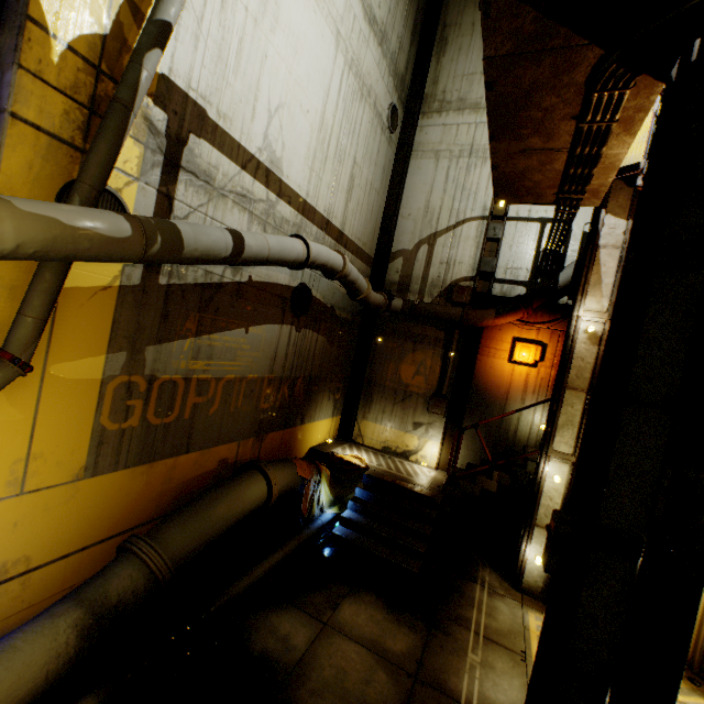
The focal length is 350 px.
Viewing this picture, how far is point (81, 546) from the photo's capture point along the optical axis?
4.89m

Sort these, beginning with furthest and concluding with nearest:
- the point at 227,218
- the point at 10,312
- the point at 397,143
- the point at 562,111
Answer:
the point at 397,143 → the point at 227,218 → the point at 562,111 → the point at 10,312

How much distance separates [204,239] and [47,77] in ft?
6.81

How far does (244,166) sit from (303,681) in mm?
7827

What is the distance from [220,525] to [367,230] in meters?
8.98

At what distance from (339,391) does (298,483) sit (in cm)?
423

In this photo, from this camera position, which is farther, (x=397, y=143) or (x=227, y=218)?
(x=397, y=143)

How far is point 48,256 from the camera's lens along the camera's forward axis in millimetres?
3000

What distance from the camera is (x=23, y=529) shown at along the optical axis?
4.22m

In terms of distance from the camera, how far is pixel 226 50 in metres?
5.38

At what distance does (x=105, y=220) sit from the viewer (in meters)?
3.28

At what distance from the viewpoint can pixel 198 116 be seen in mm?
5188

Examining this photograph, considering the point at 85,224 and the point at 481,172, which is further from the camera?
the point at 481,172

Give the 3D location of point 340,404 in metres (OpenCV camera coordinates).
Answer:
(-0.39, 1.76, 11.85)

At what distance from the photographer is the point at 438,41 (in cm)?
1167

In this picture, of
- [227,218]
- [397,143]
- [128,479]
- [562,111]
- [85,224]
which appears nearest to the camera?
[85,224]

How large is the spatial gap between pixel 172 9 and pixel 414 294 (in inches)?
345

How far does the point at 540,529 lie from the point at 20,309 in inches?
367

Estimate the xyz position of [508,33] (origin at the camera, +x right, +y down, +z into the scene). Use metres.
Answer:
(1.73, -3.51, 3.88)

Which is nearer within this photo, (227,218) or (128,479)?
(128,479)

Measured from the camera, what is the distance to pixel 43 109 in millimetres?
3633

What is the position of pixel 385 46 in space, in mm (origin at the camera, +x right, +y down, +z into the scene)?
(933, -8489, 9789)

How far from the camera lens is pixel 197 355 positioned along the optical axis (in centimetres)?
604
